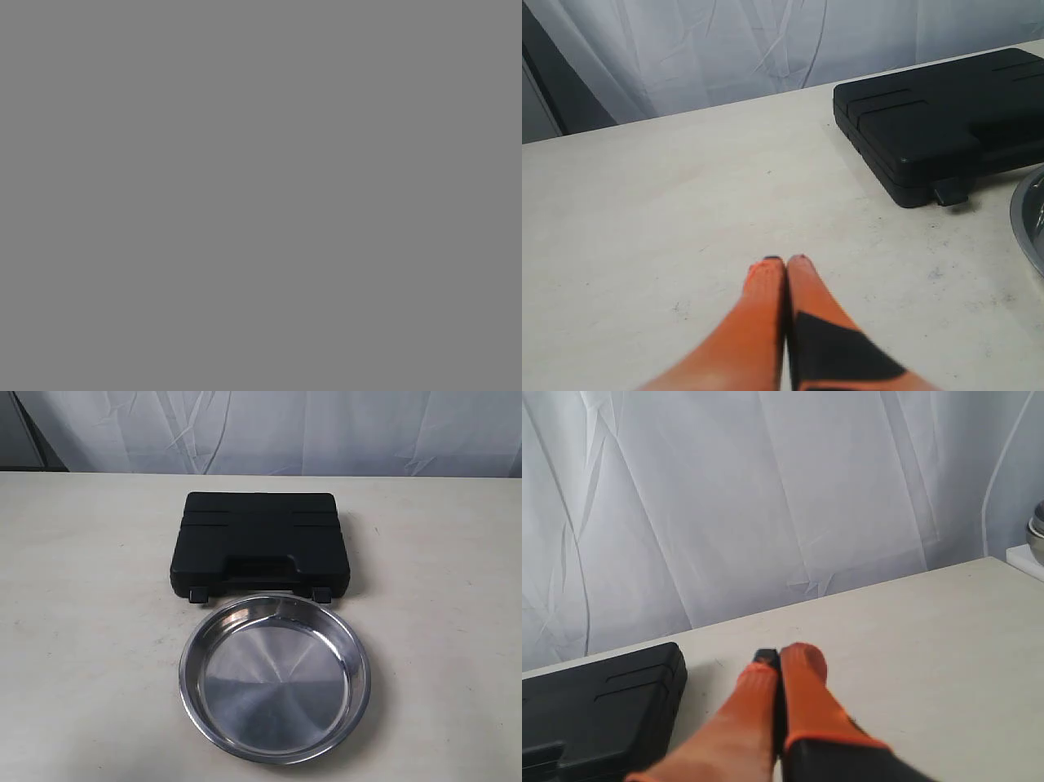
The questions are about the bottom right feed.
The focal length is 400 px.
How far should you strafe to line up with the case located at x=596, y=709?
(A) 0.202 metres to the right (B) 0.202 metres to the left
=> (B)
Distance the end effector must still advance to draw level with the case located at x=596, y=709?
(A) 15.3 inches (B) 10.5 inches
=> (B)
